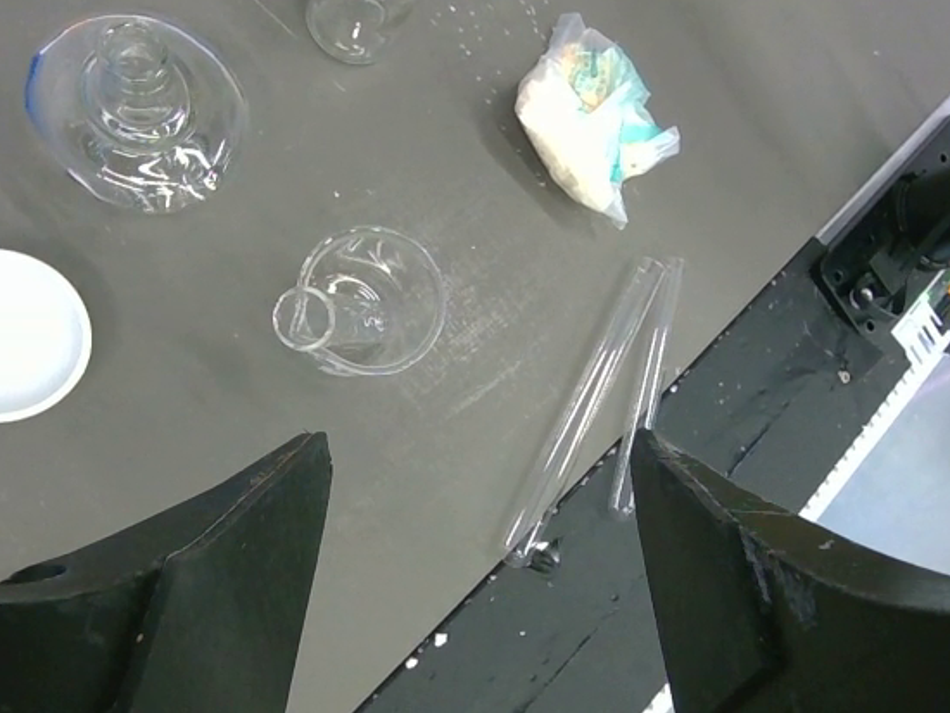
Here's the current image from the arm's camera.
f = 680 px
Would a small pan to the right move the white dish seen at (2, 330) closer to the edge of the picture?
yes
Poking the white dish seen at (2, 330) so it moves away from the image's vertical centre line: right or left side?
right
